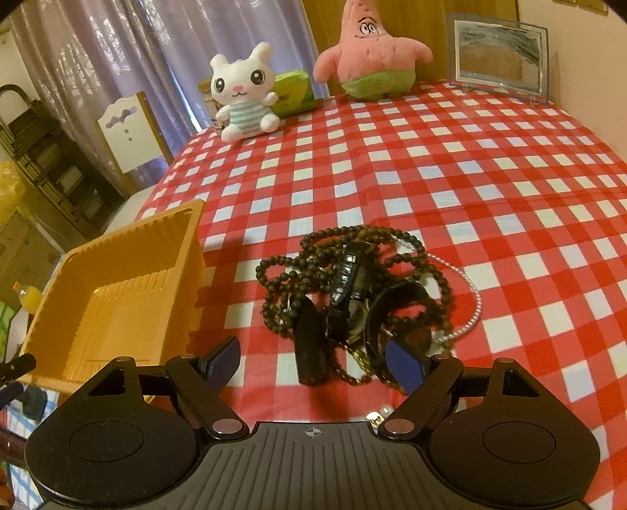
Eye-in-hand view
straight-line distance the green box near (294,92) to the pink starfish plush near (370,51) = 17.6 cm.
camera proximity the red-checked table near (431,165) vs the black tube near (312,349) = The black tube.
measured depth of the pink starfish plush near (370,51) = 41.6 cm.
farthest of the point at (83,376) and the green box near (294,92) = The green box near (294,92).
